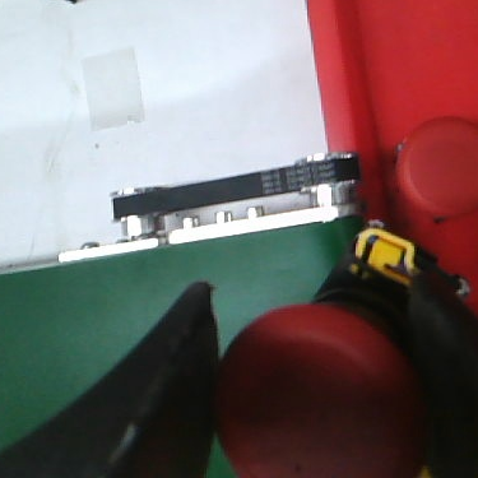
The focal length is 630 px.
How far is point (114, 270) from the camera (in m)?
0.26
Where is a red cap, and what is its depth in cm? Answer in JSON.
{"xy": [320, 395], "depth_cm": 9.5}
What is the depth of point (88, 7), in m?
0.35
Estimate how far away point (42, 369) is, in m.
0.26
